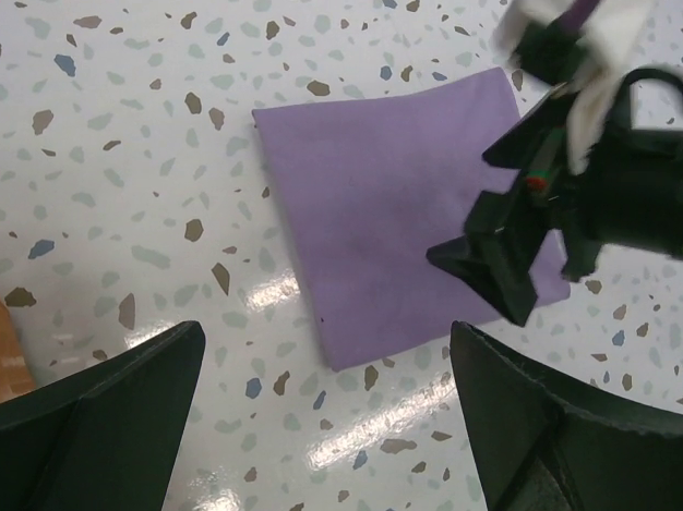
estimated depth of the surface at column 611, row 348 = 0.41 meters
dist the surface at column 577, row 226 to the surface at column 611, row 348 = 0.29 meters
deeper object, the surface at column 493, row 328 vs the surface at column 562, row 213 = the surface at column 493, row 328
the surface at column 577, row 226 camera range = 0.19 meters
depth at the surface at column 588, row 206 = 0.19 meters
